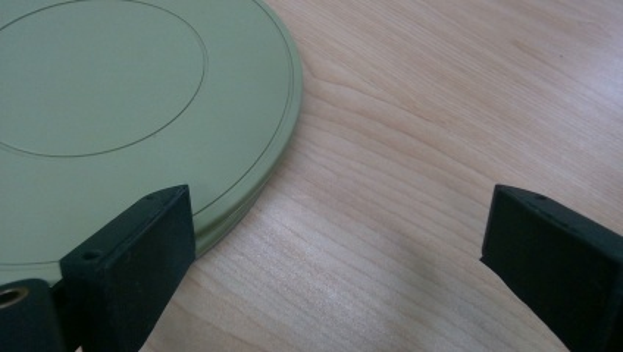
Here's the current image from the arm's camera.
* **range to the spot at pixel 573,233:** 0.06 metres
* **distance from camera to the spot at pixel 188,19:** 0.14 metres
* **farther from lens, the spot at pixel 52,135 or the spot at pixel 591,59:** The spot at pixel 591,59
* **depth reading for the spot at pixel 130,159:** 0.10 metres
* **closer one (the spot at pixel 491,229, the spot at pixel 595,277):** The spot at pixel 595,277
